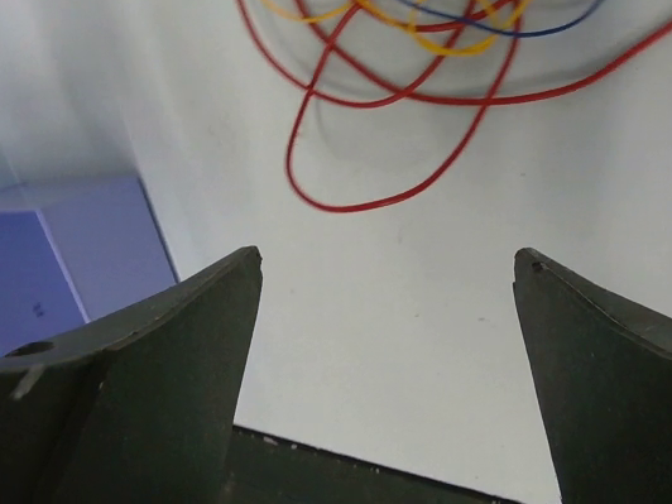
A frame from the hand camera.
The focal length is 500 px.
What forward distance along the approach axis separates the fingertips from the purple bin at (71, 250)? Moving straight along its axis, the tool tip reaches the level of the purple bin at (71, 250) after 9.3 cm.
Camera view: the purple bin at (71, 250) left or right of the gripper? With the gripper as reference, the purple bin at (71, 250) sits to the left.
